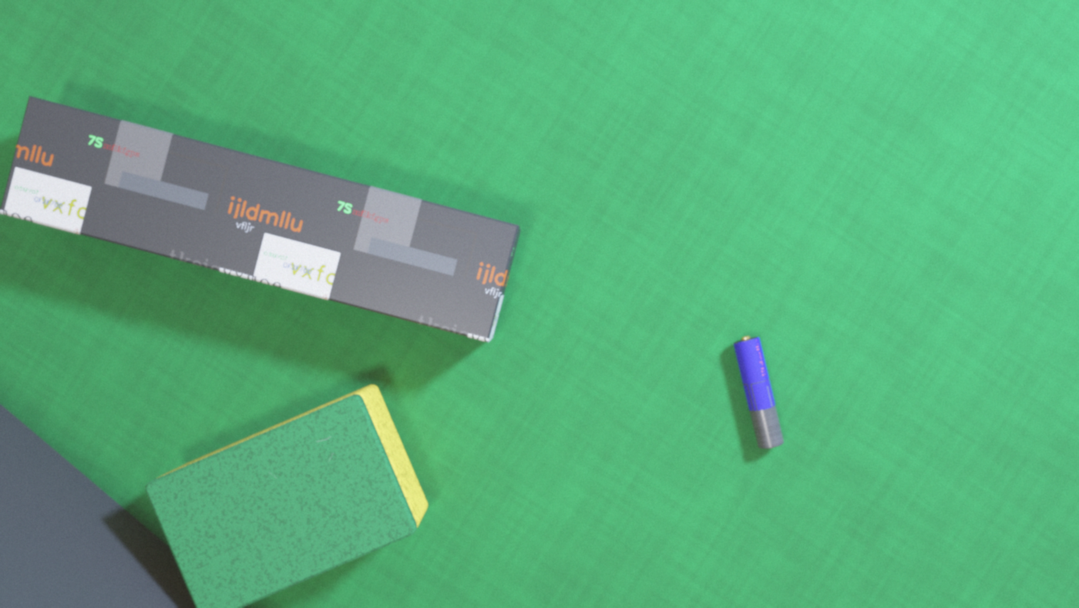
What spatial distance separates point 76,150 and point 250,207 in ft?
0.22

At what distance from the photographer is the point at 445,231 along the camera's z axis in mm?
341

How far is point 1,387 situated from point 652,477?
0.883 feet

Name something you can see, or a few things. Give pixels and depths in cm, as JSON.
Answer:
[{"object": "battery", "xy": [758, 392], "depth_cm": 36.6}]

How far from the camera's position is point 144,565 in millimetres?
353

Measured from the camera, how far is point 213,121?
37.4 centimetres

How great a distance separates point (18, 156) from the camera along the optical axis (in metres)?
0.34

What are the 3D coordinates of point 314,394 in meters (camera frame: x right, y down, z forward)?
(-0.092, 0.037, 0.376)

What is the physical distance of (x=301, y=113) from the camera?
0.37 metres

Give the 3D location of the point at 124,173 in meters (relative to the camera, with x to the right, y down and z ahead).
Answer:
(-0.154, -0.048, 0.340)

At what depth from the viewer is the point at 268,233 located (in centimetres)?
34.1

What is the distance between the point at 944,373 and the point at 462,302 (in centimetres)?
20.0

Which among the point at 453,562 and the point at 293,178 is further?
the point at 453,562

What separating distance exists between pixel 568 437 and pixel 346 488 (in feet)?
0.30

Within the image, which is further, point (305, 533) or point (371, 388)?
point (371, 388)

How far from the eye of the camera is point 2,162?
14.74 inches

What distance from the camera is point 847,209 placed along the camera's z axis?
375mm
